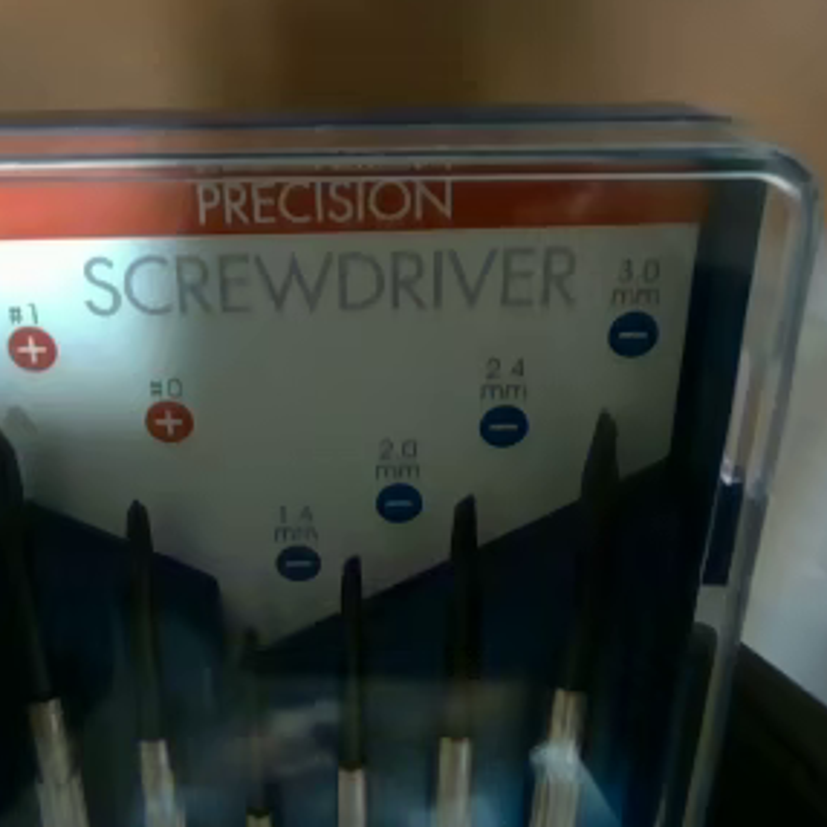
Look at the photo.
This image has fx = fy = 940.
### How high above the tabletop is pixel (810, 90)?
It's 0 mm up.

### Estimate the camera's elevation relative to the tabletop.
It's 283 mm up.

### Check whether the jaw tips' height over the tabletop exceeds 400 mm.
No.

